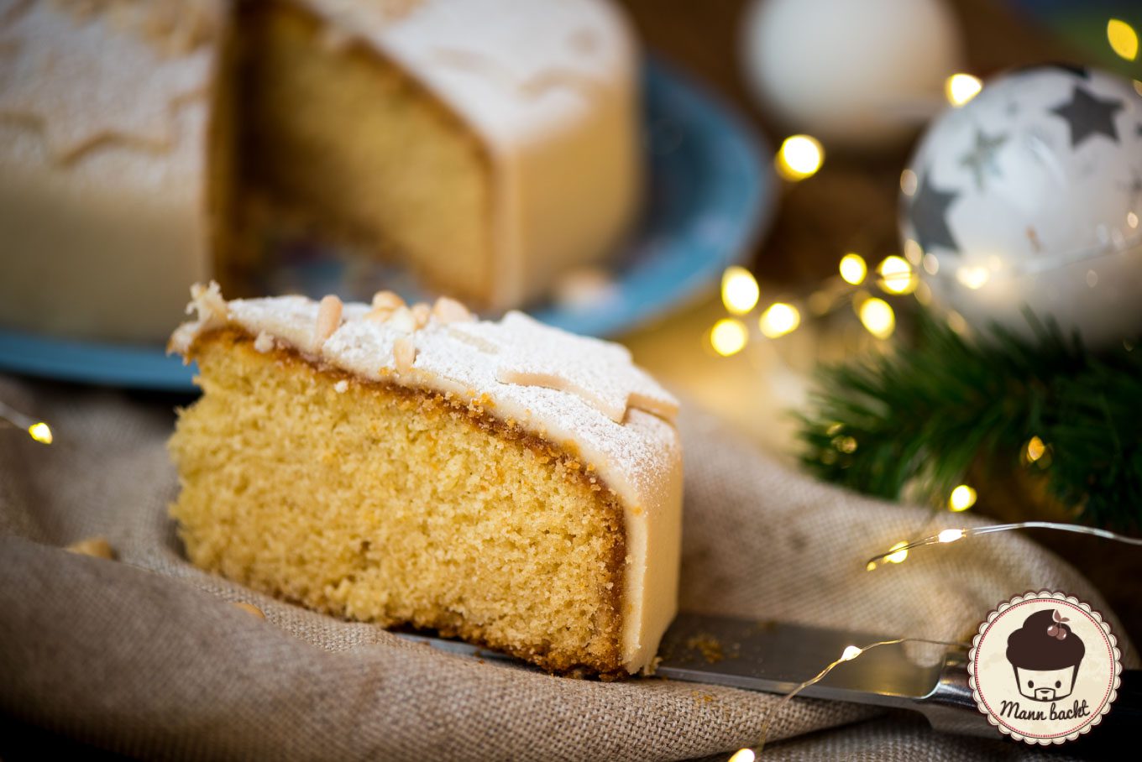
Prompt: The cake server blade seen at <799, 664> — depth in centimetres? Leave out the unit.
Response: 37.8

